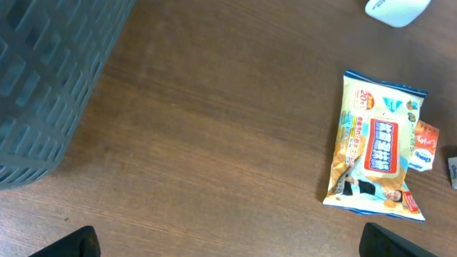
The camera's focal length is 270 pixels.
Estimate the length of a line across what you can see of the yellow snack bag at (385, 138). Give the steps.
Actual size ≈ 20.8 cm
Edges: (373, 213), (394, 84)
Size in the image = √((394 - 373)² + (213 - 84)²) = 131 px
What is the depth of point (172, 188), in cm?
35.9
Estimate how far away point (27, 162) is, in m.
0.232
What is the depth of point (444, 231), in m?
0.432
